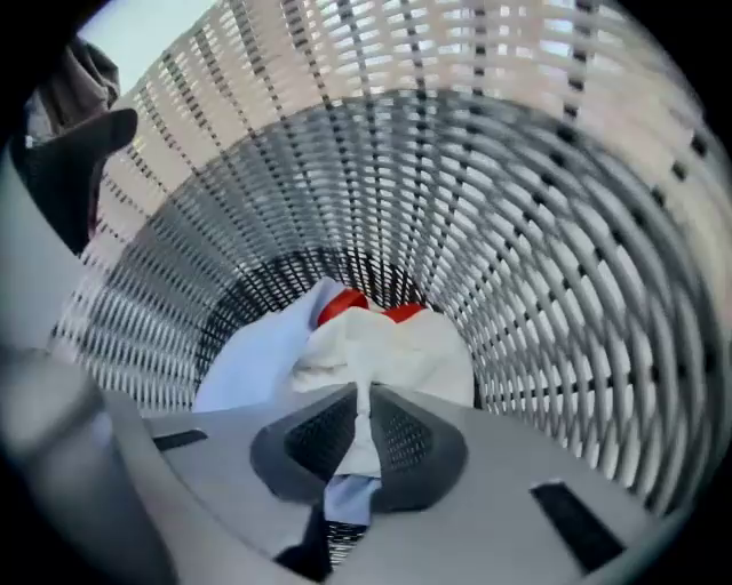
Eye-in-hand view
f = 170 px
The spot at (275, 421) appears at a camera distance of 61 millimetres.
The direct distance between the spot at (275, 421) and the spot at (297, 431) works out to 12 millimetres.
The spot at (245, 426) lies at a distance from the spot at (248, 417) of about 5 millimetres.
